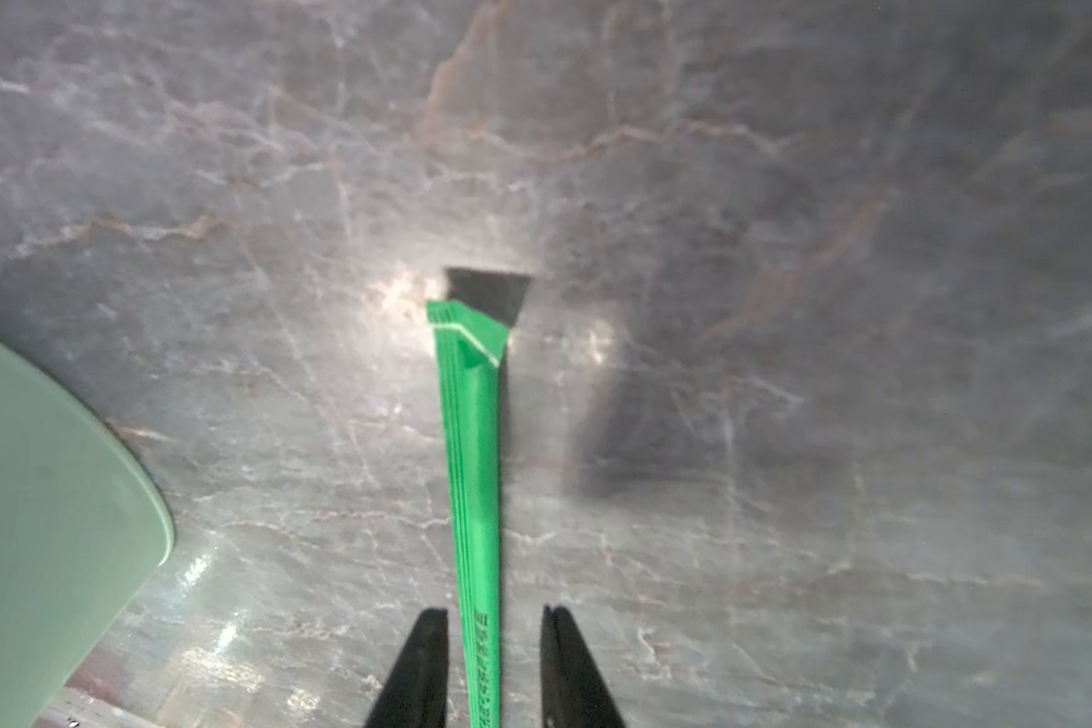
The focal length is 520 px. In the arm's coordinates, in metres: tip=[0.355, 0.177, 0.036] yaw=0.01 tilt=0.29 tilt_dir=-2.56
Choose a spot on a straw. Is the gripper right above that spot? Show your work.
Straw: pixel (468, 461)
Where the gripper would land: (517, 533)
Offset right in the image ≈ -0.010 m
Offset up in the image ≈ 0.022 m
Image right, in the arm's axes = (cos(yaw), sin(yaw)) = (cos(0.01), sin(0.01)) = (1.000, 0.010)
Image up, in the arm's axes = (-sin(yaw), cos(yaw)) = (-0.010, 1.000)
Move = offset right * image right + offset up * image up = -0.010 * (1.000, 0.010) + 0.022 * (-0.010, 1.000) = (-0.010, 0.022) m
Target = tip + move = (0.355, 0.177) + (-0.010, 0.022) = (0.345, 0.199) m
Distance to move = sqrt((-0.010)^2 + 0.022^2) = 0.024 m
Lined up (within 0.02 m)? 0.024 >= 0.02, so no
